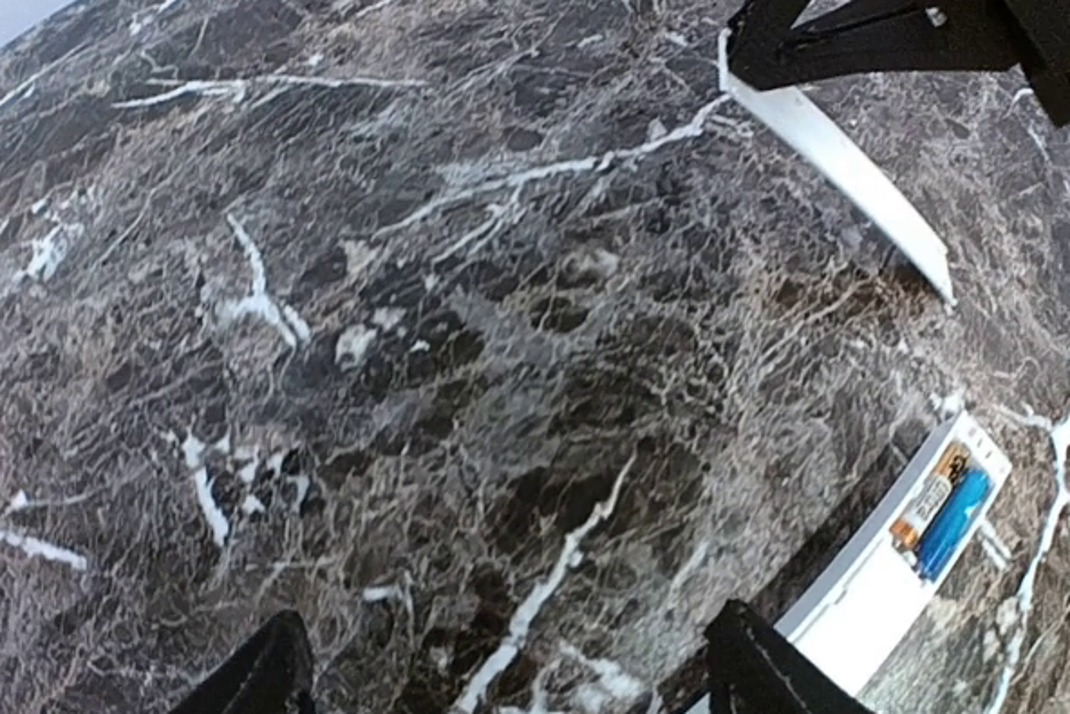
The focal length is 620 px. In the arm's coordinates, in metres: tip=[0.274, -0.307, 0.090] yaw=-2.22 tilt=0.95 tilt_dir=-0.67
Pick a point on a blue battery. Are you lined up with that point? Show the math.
Blue battery: at (940, 541)
Where the gripper would land, going straight down: (503, 644)
Error right in the picture ≈ 0.133 m
Error up in the picture ≈ 0.015 m
Picture right, in the arm's axes = (cos(yaw), sin(yaw)) = (cos(-2.22), sin(-2.22)) = (-0.605, -0.797)
Picture up, in the arm's axes = (-sin(yaw), cos(yaw)) = (0.797, -0.605)
Move = error right × picture right + error up × picture up = 0.133 × (-0.605, -0.797) + 0.015 × (0.797, -0.605) = (-0.069, -0.115) m
New position = tip + move = (0.274, -0.307) + (-0.069, -0.115) = (0.205, -0.422) m
Length of the move = √((-0.069)² + (-0.115)²) = 0.134 m
Lined up (within 0.02 m)? 0.134 ≥ 0.02, so no
